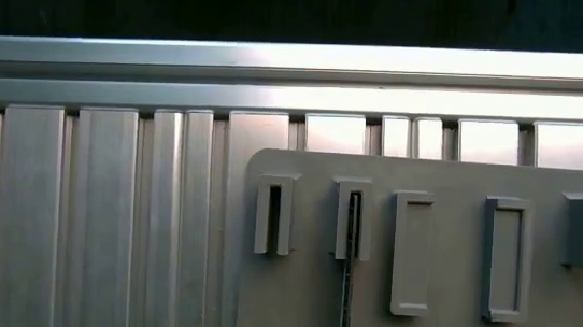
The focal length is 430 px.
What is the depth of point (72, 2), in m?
1.073
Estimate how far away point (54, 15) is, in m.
1.070
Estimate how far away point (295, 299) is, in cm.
21.2
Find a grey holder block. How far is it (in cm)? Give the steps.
Location: (507, 261)
Edge pixels: (504, 322), (510, 198)
Size in the image = √((510 − 504)² + (322 − 198)²) = 124 px
Physical size ≈ 5.8 cm
Depth = focal length × physical size ÷ size in the image = 430 × 5.8 ÷ 124 = 20.1 cm
